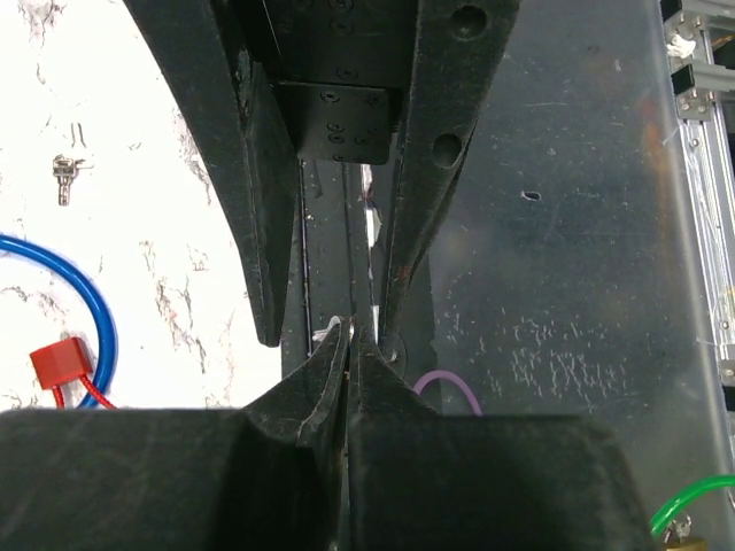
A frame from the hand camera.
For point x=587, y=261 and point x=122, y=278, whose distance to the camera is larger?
point x=587, y=261
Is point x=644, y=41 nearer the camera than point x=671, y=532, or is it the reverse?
point x=671, y=532
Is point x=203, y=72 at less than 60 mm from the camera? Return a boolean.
False
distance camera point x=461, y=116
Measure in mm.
112
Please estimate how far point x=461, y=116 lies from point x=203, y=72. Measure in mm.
64
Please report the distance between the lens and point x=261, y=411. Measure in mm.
79
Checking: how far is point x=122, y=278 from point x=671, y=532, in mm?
616
